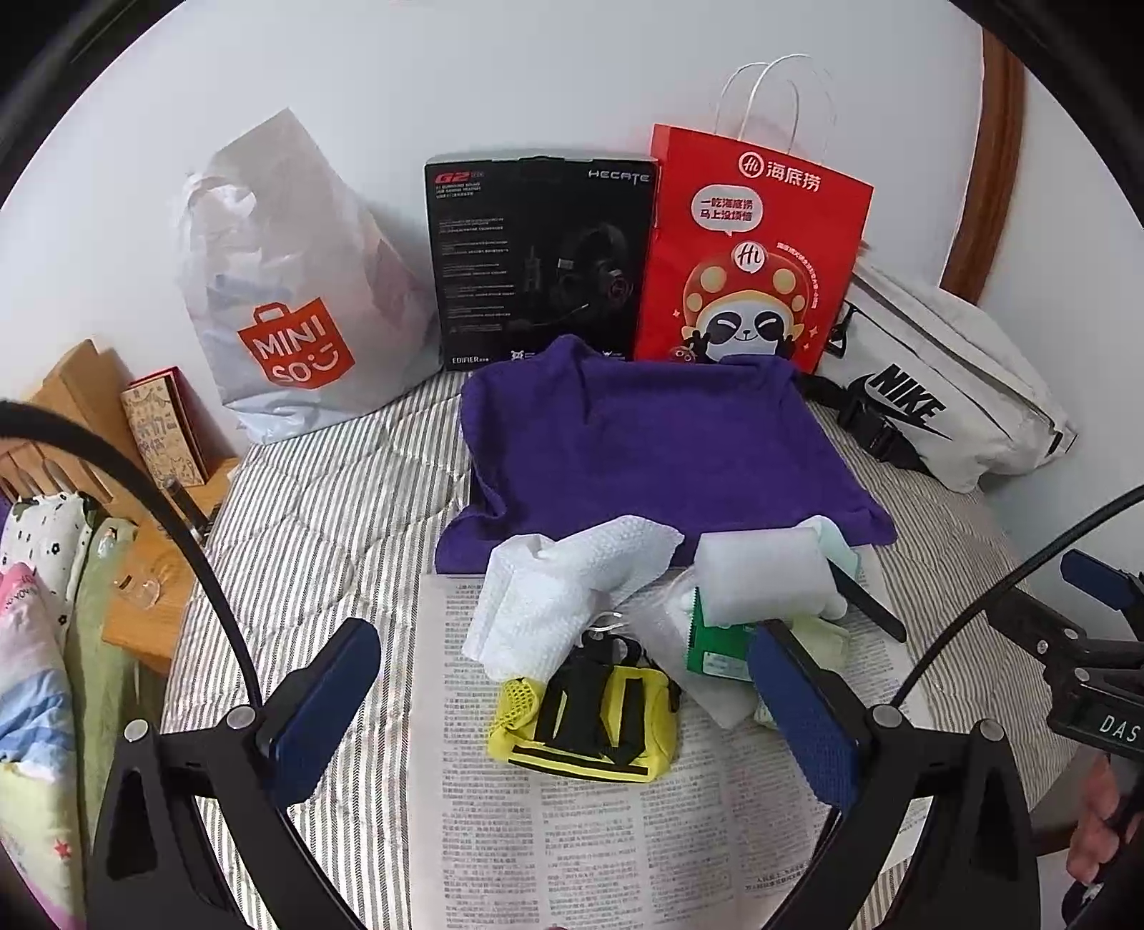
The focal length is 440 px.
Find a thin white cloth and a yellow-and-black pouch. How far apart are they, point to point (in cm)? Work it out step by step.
Thin white cloth: at (542, 592), depth ~ 25.3 cm
Yellow-and-black pouch: at (601, 721), depth ~ 22.9 cm
Difference in the image plane ~ 8.1 cm
Depth difference = 25.3 - 22.9 = 2.4 cm
Distance = sqrt(difference in the image plane**2 + depth difference**2) = sqrt(8.1**2 + 2.4**2) = 8.4 cm
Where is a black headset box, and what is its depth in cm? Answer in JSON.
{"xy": [538, 243], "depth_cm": 36.4}
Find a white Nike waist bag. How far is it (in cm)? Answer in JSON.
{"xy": [923, 379], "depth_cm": 35.3}
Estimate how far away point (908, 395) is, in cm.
37.4
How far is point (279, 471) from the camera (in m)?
0.372
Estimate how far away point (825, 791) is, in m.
0.061
